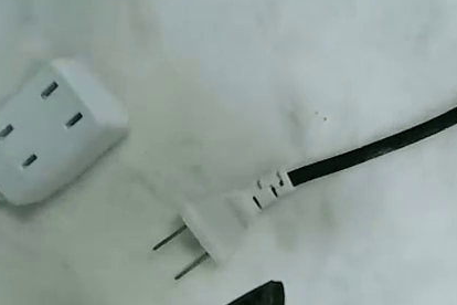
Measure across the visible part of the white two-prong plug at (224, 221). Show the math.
Physical span: about 2.0 cm
Edges: (215, 196), (235, 248)
Apparent span = sqrt((235 - 215)^2 + (248 - 196)^2) = 56 px
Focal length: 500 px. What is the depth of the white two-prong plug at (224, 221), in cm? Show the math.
Depth = focal length * physical span / apparent span = 500 * 2.0 / 56 = 17.9 cm
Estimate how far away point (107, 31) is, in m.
0.177
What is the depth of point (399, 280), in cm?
17.5
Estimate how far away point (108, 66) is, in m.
0.180
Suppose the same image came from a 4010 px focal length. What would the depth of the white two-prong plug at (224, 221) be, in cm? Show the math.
Depth = focal length * physical span / apparent span = 4010 * 2.0 / 56 = 143.2 cm
